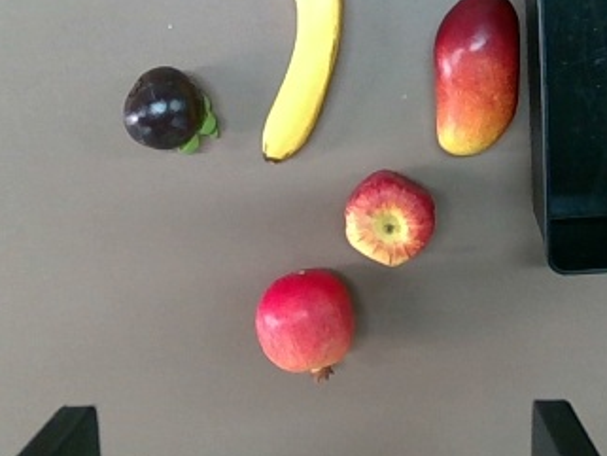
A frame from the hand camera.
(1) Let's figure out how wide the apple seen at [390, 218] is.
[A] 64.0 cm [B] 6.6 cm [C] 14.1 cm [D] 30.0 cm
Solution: B
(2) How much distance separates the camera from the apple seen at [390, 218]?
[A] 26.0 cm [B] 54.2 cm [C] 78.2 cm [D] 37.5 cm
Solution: B
